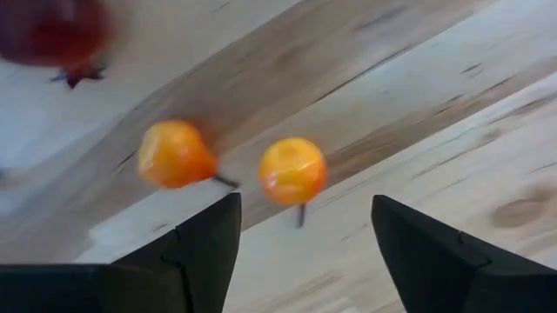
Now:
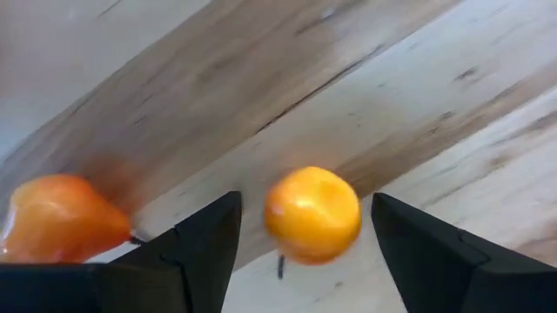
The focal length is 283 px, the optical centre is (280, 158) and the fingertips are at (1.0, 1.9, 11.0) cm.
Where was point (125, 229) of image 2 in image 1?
[213, 168]
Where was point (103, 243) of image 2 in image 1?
[199, 176]
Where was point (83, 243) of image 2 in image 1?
[188, 173]
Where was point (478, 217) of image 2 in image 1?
[471, 181]
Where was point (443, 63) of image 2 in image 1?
[456, 59]
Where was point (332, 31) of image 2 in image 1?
[377, 32]
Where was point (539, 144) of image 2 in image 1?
[525, 123]
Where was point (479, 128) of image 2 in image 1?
[480, 109]
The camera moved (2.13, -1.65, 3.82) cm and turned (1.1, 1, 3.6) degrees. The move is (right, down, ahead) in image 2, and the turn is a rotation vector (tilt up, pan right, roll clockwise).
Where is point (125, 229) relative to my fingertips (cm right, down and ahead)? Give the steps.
Match in image 1: (213, 168)
Lens distortion: small
Without the rotation = (213, 168) rotated by (-1.1, -1, -3.6) degrees = (209, 178)
Disparity in x = 209 − 125 = 84 px
Pixels from centre = 209 − 280 = -71 px
Depth = (focal length × move right − pixels from centre × move ahead) ÷ disparity = (283 × 2.13 − (-71) × 3.82) ÷ 84 = (602.79 − (-271.22)) ÷ 84 = 874.01 ÷ 84 = 10.4 cm
Right of the camera = (x − centre x) × depth ÷ focal length = (125 − 280) × 10.4 ÷ 283 = -5.7 cm
Down from the camera = (y − centre y) × depth ÷ focal length = (229 − 158) × 10.4 ÷ 283 = 2.6 cm
Offset = (right, down, depth) − fingertips = (-5.7, 2.6, 10.4) − (1.0, 1.9, 11.0) = (-6.7, 0.7, -0.6) cm
Would closing now pinch that exact spot? no
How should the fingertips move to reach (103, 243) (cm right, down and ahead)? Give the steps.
Match in image 1: (199, 176)
Lens distortion: small
Without the rotation = (199, 176) rotated by (-1.1, -1, -3.6) degrees = (195, 187)
Disparity in x = 195 − 103 = 92 px
Pixels from centre = 195 − 280 = -85 px
Depth = (focal length × move right − pixels from centre × move ahead) ÷ disparity = (283 × 2.13 − (-85) × 3.82) ÷ 92 = (602.79 − (-324.7)) ÷ 92 = 927.49 ÷ 92 = 10.1 cm
Right of the camera = (x − centre x) × depth ÷ focal length = (103 − 280) × 10.1 ÷ 283 = -6.3 cm
Down from the camera = (y − centre y) × depth ÷ focal length = (243 − 158) × 10.1 ÷ 283 = 3.0 cm
Offset = (right, down, depth) − fingertips = (-6.3, 3.0, 10.1) − (1.0, 1.9, 11.0) = (-7.3, 1.1, -0.9) cm
Would closing now pinch that exact spot? no
